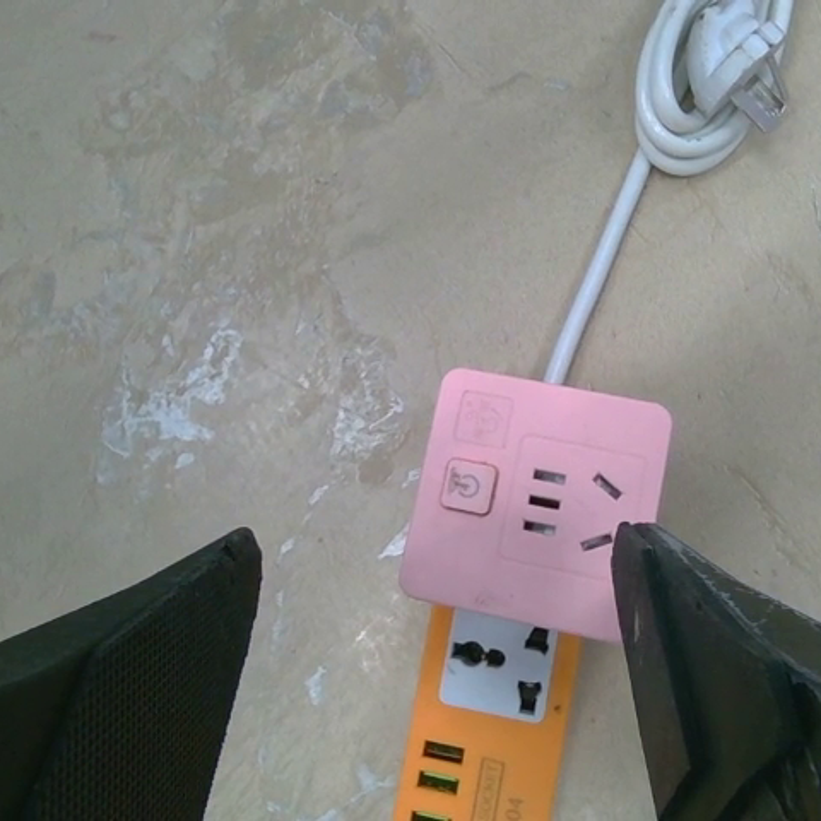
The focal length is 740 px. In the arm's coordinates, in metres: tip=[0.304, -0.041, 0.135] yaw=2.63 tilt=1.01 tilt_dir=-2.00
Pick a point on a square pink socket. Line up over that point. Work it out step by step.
Square pink socket: pixel (543, 471)
Spot straight below the gripper: (468, 537)
Offset right in the image ~ 0.017 m
Offset up in the image ~ 0.016 m
Image right, in the arm's axes = (cos(yaw), sin(yaw)) = (cos(2.63), sin(2.63)) = (-0.872, 0.490)
Image up, in the arm's axes = (-sin(yaw), cos(yaw)) = (-0.490, -0.872)
Move = offset right * image right + offset up * image up = 0.017 * (-0.872, 0.490) + 0.016 * (-0.490, -0.872) = (-0.023, -0.006) m
New position = tip + move = (0.304, -0.041) + (-0.023, -0.006) = (0.281, -0.047) m
Length of the move = sqrt((-0.023)**2 + (-0.006)**2) = 0.024 m
Lined up already (within 0.02 m)? 0.024 >= 0.02, so no
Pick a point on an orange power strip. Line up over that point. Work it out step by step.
Orange power strip: pixel (483, 760)
Spot straight below the gripper: (468, 537)
Offset right in the image ~ -0.004 m
Offset up in the image ~ -0.069 m
Image right, in the arm's axes = (cos(yaw), sin(yaw)) = (cos(2.63), sin(2.63)) = (-0.872, 0.490)
Image up, in the arm's axes = (-sin(yaw), cos(yaw)) = (-0.490, -0.872)
Move = offset right * image right + offset up * image up = -0.004 * (-0.872, 0.490) + (-0.069) * (-0.490, -0.872) = (0.037, 0.058) m
New position = tip + move = (0.304, -0.041) + (0.037, 0.058) = (0.341, 0.017) m
Length of the move = sqrt(0.037**2 + 0.058**2) = 0.069 m
Lined up already (within 0.02 m)? 0.069 >= 0.02, so no
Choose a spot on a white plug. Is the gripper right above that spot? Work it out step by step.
White plug: pixel (734, 41)
Spot straight below the gripper: (468, 537)
Offset right in the image ~ 0.080 m
Offset up in the image ~ 0.163 m
Image right, in the arm's axes = (cos(yaw), sin(yaw)) = (cos(2.63), sin(2.63)) = (-0.872, 0.490)
Image up, in the arm's axes = (-sin(yaw), cos(yaw)) = (-0.490, -0.872)
Move = offset right * image right + offset up * image up = 0.080 * (-0.872, 0.490) + 0.163 * (-0.490, -0.872) = (-0.150, -0.103) m
New position = tip + move = (0.304, -0.041) + (-0.150, -0.103) = (0.154, -0.144) m
Length of the move = sqrt((-0.150)**2 + (-0.103)**2) = 0.182 m
Lined up (within 0.02 m)? 0.182 >= 0.02, so no
